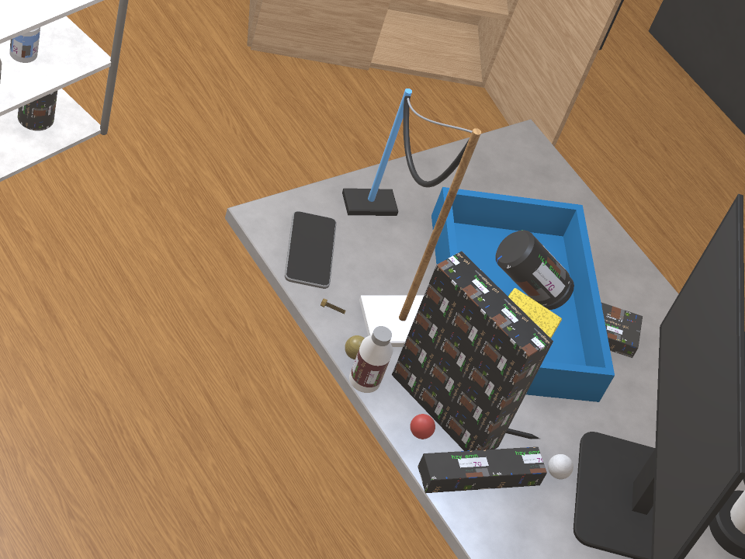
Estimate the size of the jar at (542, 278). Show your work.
True span ≈ 15.4 cm
Edges: (504, 238), (565, 302)
Span in the image = sqrt((565 - 504)^2 + (302 - 238)^2) = 88 px
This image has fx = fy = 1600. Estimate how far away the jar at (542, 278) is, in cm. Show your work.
Depth = focal length * true span / span in the image = 1600 * 15.4 / 88 = 280.0 cm
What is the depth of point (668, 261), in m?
3.859
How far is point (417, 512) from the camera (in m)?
3.213
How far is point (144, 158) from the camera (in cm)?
366.6
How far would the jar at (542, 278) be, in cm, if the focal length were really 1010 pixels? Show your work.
Depth = focal length * true span / span in the image = 1010 * 15.4 / 88 = 176.8 cm
